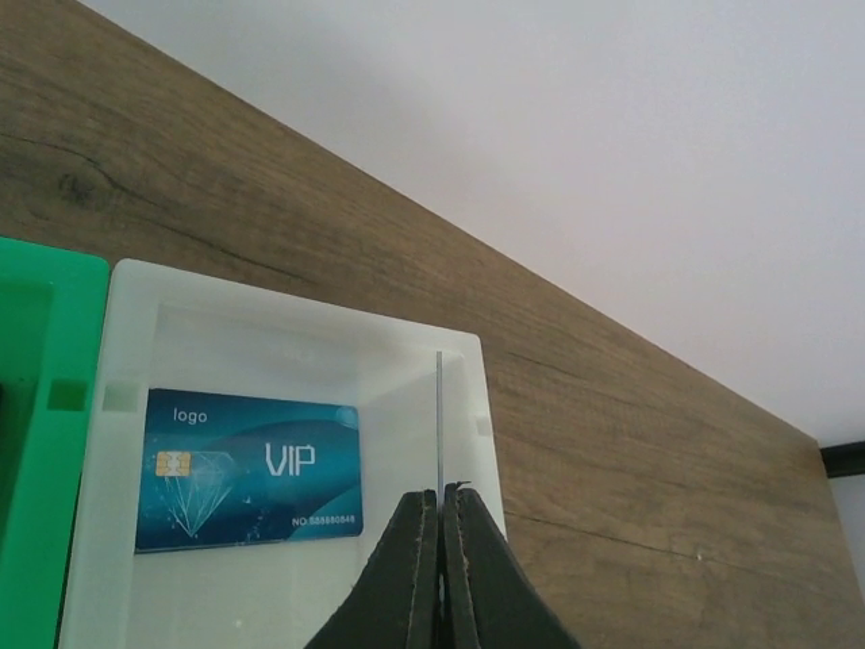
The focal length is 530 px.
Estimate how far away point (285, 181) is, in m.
0.272
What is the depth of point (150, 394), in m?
0.184
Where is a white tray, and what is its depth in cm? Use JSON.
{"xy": [181, 330], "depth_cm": 14.6}
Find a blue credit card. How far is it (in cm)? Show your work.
Location: (238, 469)
Opposite edges: (250, 398), (250, 544)
Apparent size = 544 - 398 = 146 px
Physical size: about 5.3 cm
Depth = focal length * physical size / apparent size = 530 * 5.3 / 146 = 19.2 cm
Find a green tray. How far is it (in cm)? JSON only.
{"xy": [52, 290], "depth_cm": 11.7}
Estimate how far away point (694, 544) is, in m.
0.381
